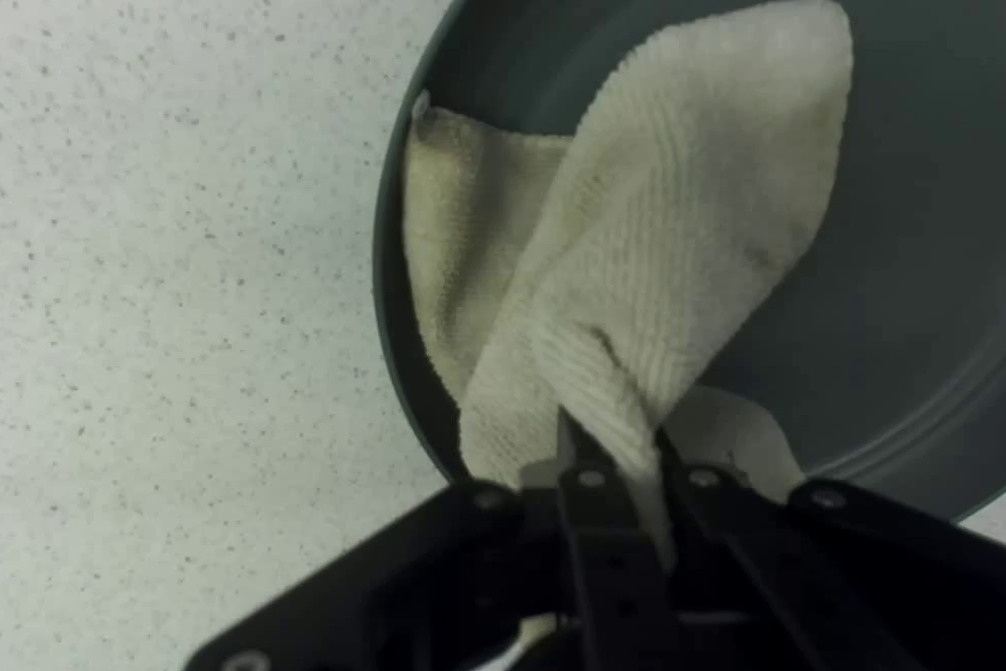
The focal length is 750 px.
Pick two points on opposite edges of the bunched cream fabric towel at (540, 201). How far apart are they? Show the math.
True size: about 10.2 cm
Edges: (403, 157), (781, 280)
Size in pixels = sqrt((781 - 403)^2 + (280 - 157)^2) = 398 px
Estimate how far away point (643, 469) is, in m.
0.14
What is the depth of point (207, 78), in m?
0.22
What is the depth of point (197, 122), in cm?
22.1
